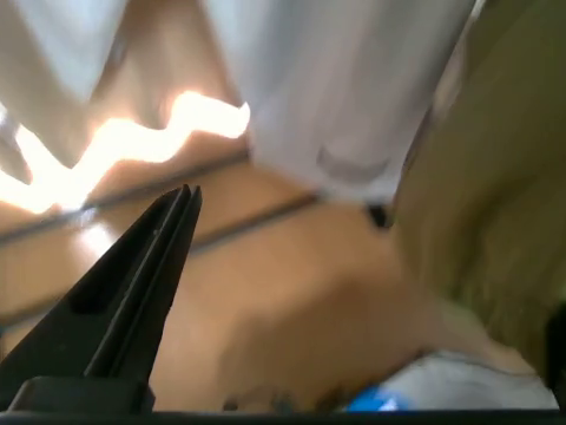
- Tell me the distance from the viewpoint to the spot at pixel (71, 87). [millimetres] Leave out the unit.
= 617
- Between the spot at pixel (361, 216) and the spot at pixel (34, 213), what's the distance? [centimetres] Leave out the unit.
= 63.0
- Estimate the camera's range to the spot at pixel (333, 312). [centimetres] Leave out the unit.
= 72.1
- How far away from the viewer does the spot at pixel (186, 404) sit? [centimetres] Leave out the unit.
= 65.1
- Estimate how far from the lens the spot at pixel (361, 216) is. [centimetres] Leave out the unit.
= 80.8
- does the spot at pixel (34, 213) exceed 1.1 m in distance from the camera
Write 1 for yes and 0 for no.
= 0
